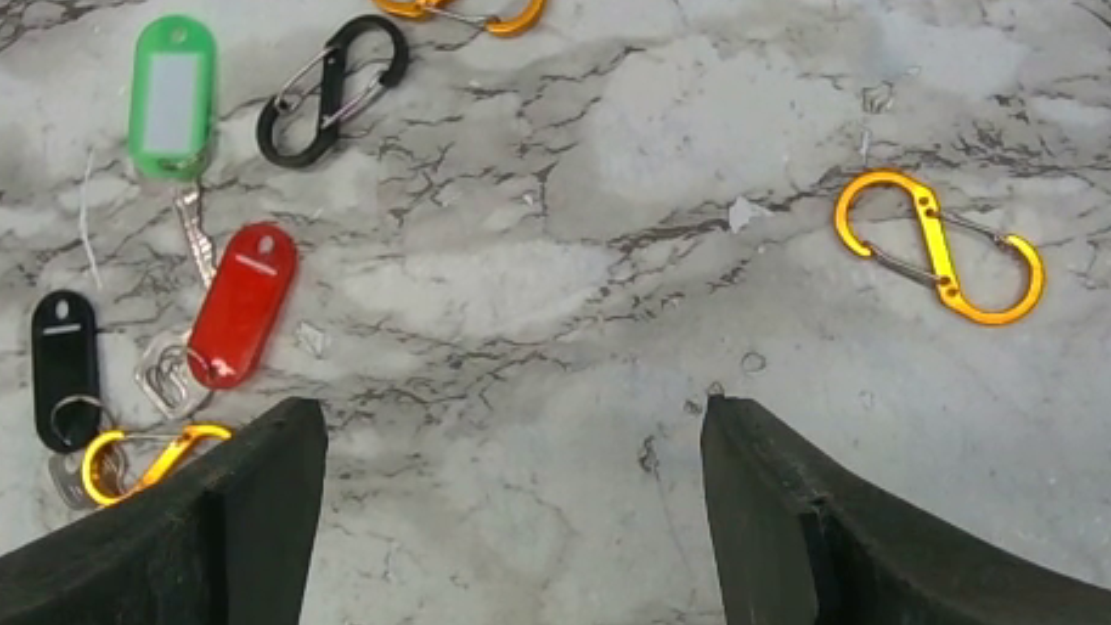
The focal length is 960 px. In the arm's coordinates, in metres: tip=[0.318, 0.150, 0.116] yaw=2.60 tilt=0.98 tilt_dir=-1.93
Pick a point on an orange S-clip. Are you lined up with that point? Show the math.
Orange S-clip: pixel (944, 276)
Going straight down, the gripper lands at: (624, 398)
Error right in the picture ≈ 0.079 m
Error up in the picture ≈ 0.029 m
Picture right, in the arm's axes = (cos(yaw), sin(yaw)) = (cos(2.60), sin(2.60)) = (-0.857, 0.516)
Picture up, in the arm's axes = (-sin(yaw), cos(yaw)) = (-0.516, -0.857)
Move = error right × picture right + error up × picture up = 0.079 × (-0.857, 0.516) + 0.029 × (-0.516, -0.857) = (-0.083, 0.016) m
Goal = tip + move = (0.318, 0.150) + (-0.083, 0.016) = (0.235, 0.166) m
Distance to move = √((-0.083)² + 0.016²) = 0.085 m
Lined up (within 0.02 m)? 0.085 ≥ 0.02, so no
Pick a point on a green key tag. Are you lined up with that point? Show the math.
Green key tag: pixel (171, 81)
Going straight down, the gripper lands at: (624, 398)
Error right in the picture ≈ -0.129 m
Error up in the picture ≈ 0.090 m
Picture right, in the arm's axes = (cos(yaw), sin(yaw)) = (cos(2.60), sin(2.60)) = (-0.857, 0.516)
Picture up, in the arm's axes = (-sin(yaw), cos(yaw)) = (-0.516, -0.857)
Move = error right × picture right + error up × picture up = -0.129 × (-0.857, 0.516) + 0.090 × (-0.516, -0.857) = (0.064, -0.144) m
Goal = tip + move = (0.318, 0.150) + (0.064, -0.144) = (0.382, 0.006) m
Distance to move = √(0.064² + (-0.144)²) = 0.158 m
Lined up (within 0.02 m)? 0.158 ≥ 0.02, so no
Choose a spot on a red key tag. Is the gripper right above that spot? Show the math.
Red key tag: pixel (256, 268)
Going straight down, the gripper lands at: (624, 398)
Error right in the picture ≈ -0.103 m
Error up in the picture ≈ 0.036 m
Picture right, in the arm's axes = (cos(yaw), sin(yaw)) = (cos(2.60), sin(2.60)) = (-0.857, 0.516)
Picture up, in the arm's axes = (-sin(yaw), cos(yaw)) = (-0.516, -0.857)
Move = error right × picture right + error up × picture up = -0.103 × (-0.857, 0.516) + 0.036 × (-0.516, -0.857) = (0.070, -0.084) m
Goal = tip + move = (0.318, 0.150) + (0.070, -0.084) = (0.388, 0.066) m
Distance to move = √(0.070² + (-0.084)²) = 0.109 m
Lined up (within 0.02 m)? 0.109 ≥ 0.02, so no
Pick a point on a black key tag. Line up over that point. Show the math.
Black key tag: pixel (69, 414)
Going straight down, the gripper lands at: (624, 398)
Error right in the picture ≈ -0.165 m
Error up in the picture ≈ -0.005 m
Picture right, in the arm's axes = (cos(yaw), sin(yaw)) = (cos(2.60), sin(2.60)) = (-0.857, 0.516)
Picture up, in the arm's axes = (-sin(yaw), cos(yaw)) = (-0.516, -0.857)
Move = error right × picture right + error up × picture up = -0.165 × (-0.857, 0.516) + (-0.005) × (-0.516, -0.857) = (0.144, -0.081) m
Goal = tip + move = (0.318, 0.150) + (0.144, -0.081) = (0.462, 0.069) m
Distance to move = √(0.144² + (-0.081)²) = 0.165 m
Already lined up (within 0.02 m)? 0.165 ≥ 0.02, so no
